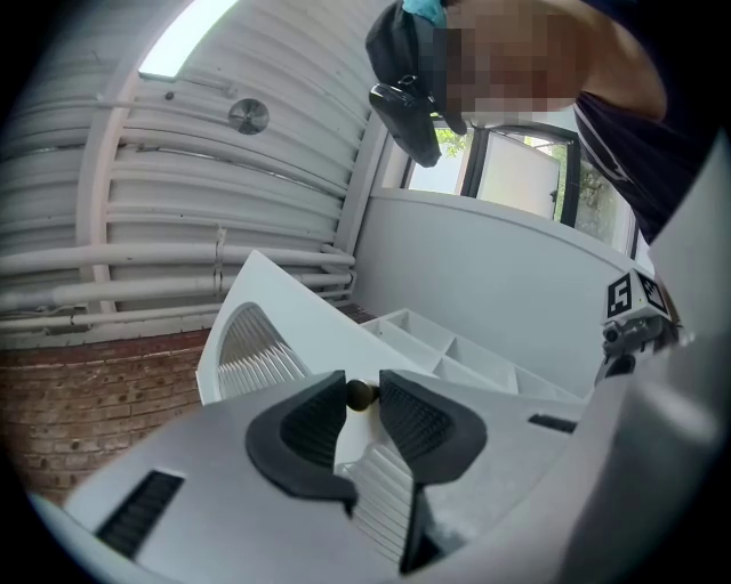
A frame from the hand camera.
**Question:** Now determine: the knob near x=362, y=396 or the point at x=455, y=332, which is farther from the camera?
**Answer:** The point at x=455, y=332.

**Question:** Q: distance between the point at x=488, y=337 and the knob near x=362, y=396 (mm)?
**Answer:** Roughly 1198 mm.

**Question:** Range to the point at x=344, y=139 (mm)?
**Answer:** Roughly 1222 mm.

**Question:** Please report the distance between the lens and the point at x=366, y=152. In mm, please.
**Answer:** Roughly 1321 mm.

